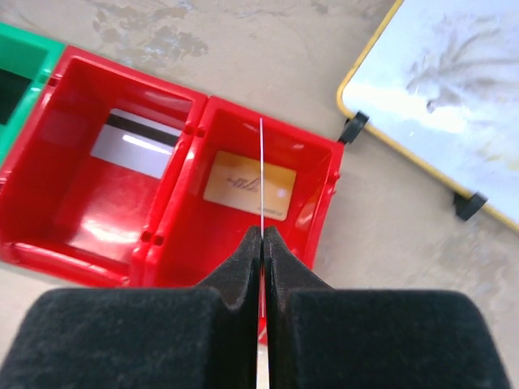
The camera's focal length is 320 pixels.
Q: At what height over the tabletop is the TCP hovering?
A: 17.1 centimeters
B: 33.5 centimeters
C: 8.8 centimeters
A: A
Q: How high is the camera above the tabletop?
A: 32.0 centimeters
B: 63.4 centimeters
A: A
